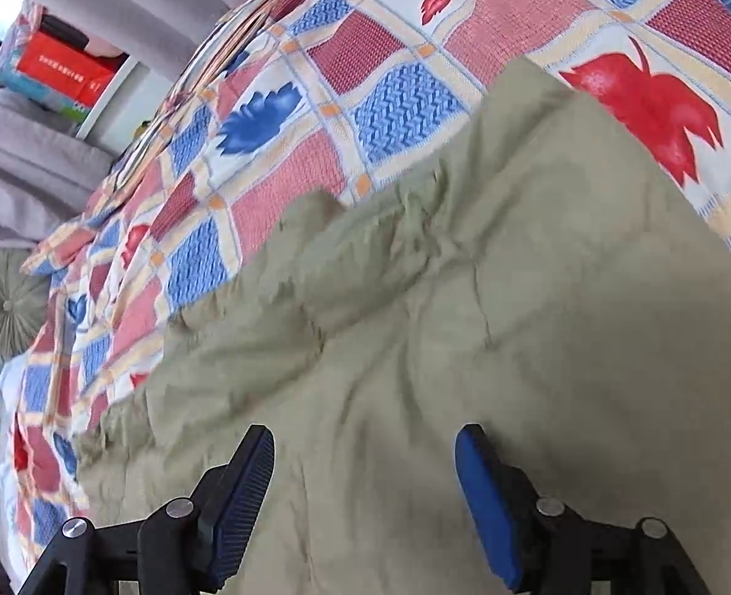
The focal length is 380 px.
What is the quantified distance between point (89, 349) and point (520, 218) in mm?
672

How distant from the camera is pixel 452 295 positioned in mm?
172

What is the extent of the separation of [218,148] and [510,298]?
16.25 inches

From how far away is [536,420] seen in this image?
0.420 ft

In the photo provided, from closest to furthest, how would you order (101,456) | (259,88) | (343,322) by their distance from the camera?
(343,322) → (101,456) → (259,88)

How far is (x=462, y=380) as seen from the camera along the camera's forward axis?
15.4 cm

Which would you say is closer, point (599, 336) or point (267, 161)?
point (599, 336)

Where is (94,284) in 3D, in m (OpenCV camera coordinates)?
(-0.499, -0.039, 0.576)

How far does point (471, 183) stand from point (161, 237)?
419 mm

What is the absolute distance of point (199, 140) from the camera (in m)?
0.523

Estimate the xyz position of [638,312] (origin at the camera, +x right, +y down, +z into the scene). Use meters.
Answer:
(0.104, 0.003, 0.119)

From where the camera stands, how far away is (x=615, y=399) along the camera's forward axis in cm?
11.4

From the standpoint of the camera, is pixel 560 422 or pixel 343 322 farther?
pixel 343 322

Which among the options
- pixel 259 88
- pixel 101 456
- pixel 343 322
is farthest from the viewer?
pixel 259 88

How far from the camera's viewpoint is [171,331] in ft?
1.101

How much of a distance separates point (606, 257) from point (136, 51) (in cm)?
94.8

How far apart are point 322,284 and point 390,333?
4.2cm

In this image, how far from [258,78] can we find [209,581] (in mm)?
524

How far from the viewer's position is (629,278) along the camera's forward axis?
0.408ft

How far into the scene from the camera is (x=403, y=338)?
7.13 inches

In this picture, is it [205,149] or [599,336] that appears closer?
[599,336]

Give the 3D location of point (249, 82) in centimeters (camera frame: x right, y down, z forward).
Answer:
(-16.6, -31.8, 47.5)

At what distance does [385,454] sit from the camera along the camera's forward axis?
6.19 inches
